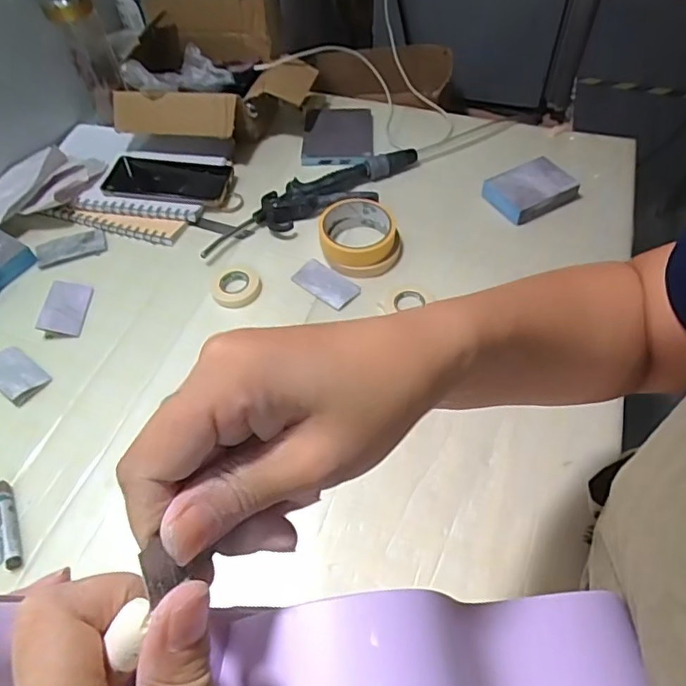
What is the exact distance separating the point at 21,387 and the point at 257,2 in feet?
1.86

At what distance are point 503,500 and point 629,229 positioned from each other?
38.4 centimetres

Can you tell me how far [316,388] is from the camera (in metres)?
0.16

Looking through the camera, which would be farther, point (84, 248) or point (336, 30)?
point (336, 30)

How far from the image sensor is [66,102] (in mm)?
781

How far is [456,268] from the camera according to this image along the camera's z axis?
2.088ft

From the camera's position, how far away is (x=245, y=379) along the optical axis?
15.6 cm

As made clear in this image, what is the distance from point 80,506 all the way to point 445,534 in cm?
32.2

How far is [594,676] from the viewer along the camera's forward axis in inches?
9.05

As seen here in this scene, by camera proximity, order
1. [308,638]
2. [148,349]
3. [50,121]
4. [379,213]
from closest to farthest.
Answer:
1. [308,638]
2. [148,349]
3. [379,213]
4. [50,121]

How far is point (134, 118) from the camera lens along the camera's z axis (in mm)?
710

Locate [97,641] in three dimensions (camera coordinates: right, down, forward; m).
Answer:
(-0.062, 0.076, 0.137)

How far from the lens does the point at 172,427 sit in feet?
0.49

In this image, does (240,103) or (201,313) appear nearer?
(201,313)

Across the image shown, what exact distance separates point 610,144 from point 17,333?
782 millimetres

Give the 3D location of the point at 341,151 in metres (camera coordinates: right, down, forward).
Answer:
(-0.002, -0.260, 0.735)

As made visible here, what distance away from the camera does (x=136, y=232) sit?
2.219 feet

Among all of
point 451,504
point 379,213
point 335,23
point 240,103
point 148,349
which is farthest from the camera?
point 335,23

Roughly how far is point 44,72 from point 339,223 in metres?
0.49

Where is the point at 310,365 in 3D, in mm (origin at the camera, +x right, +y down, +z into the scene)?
(-10, 7, 163)

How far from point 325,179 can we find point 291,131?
5.81 inches

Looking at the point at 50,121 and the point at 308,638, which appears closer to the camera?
the point at 308,638

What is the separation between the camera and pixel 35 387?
55.0 centimetres
